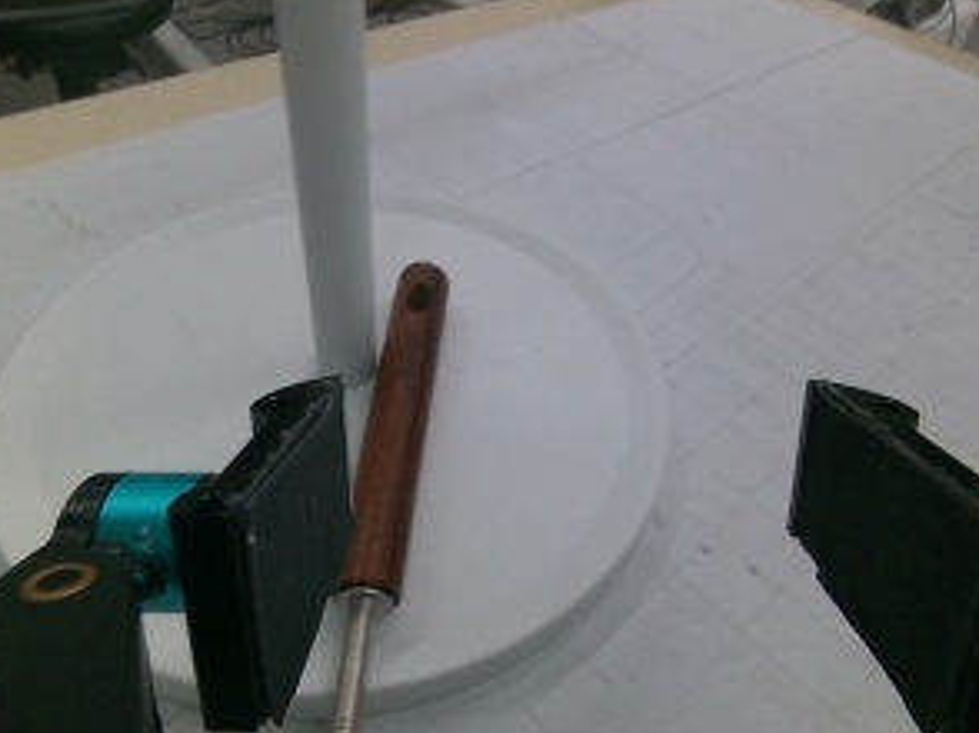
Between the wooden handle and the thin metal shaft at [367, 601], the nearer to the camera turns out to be the thin metal shaft.
